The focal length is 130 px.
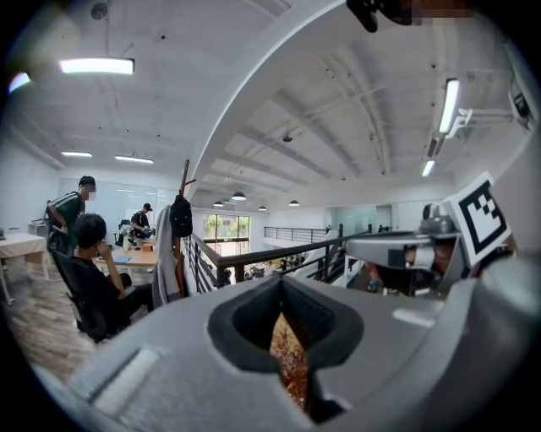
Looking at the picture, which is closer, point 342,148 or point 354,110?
point 354,110

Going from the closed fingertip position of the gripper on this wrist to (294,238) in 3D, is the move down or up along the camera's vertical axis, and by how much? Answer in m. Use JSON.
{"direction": "down", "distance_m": 1.241}

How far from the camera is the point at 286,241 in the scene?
6565 millimetres

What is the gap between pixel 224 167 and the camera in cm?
472.3

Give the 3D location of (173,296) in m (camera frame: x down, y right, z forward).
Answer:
(0.584, -0.715, 0.656)

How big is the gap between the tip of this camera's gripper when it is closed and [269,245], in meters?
7.12

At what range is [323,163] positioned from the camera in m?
4.80

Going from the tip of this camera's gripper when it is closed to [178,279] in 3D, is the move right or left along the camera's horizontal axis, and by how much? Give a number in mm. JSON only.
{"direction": "left", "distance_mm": 716}

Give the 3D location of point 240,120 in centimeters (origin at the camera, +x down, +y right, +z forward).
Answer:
(-85.0, -32.1, 98.4)

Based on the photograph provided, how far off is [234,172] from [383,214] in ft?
24.09

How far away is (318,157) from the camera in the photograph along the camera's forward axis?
4.38 m

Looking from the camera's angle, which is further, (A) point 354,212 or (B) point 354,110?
(A) point 354,212

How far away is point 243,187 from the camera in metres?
6.35

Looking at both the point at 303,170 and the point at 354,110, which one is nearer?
the point at 354,110

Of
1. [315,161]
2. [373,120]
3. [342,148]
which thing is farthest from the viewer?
[315,161]

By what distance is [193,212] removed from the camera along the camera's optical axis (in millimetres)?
5657

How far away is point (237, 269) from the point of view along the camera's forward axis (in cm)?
87.3

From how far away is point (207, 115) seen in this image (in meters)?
2.29

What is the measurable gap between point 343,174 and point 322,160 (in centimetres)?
177.0

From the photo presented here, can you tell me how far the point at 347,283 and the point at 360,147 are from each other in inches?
151.12

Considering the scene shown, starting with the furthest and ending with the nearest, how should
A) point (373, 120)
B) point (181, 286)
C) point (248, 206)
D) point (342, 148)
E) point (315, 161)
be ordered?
1. point (248, 206)
2. point (315, 161)
3. point (342, 148)
4. point (373, 120)
5. point (181, 286)

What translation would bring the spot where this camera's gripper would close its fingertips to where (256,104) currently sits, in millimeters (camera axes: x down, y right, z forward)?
(-918, -160, 707)

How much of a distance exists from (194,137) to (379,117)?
4604 mm

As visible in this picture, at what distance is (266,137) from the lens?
3.35 m

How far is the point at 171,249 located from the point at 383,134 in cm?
420.1

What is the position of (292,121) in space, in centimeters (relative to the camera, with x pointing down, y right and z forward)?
(-224.2, 41.1, 267.2)

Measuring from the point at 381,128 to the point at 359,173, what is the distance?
3379mm
